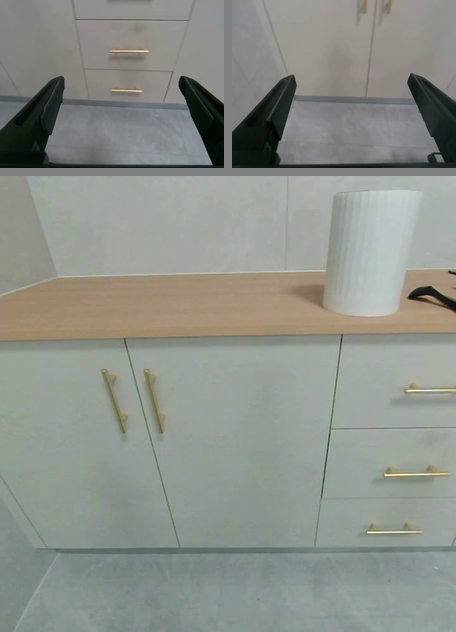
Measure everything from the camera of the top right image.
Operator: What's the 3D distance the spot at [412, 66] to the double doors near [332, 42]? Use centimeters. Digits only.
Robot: 37.4
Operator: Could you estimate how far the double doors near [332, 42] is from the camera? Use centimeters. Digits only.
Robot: 62.5
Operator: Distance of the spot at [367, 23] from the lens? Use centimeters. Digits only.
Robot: 56.9
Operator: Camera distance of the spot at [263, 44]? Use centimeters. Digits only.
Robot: 60.2
